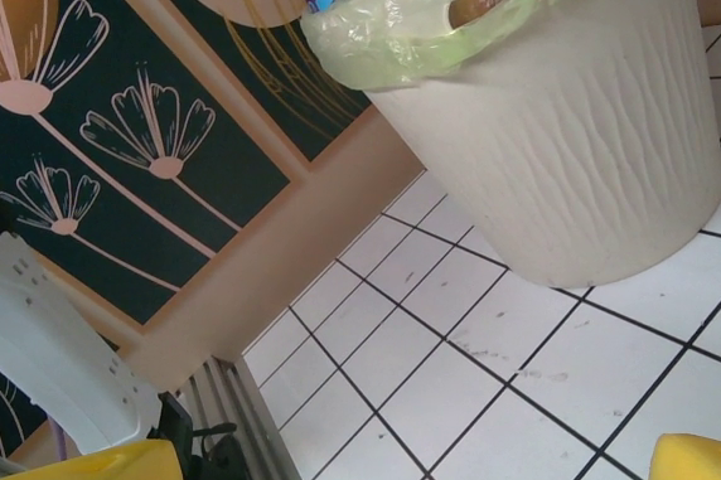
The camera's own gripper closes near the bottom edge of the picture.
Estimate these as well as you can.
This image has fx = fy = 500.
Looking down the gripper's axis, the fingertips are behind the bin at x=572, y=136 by 265 millimeters.
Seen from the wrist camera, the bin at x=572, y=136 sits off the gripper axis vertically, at 12 millimeters up.
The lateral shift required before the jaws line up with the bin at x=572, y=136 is 108 millimeters right.
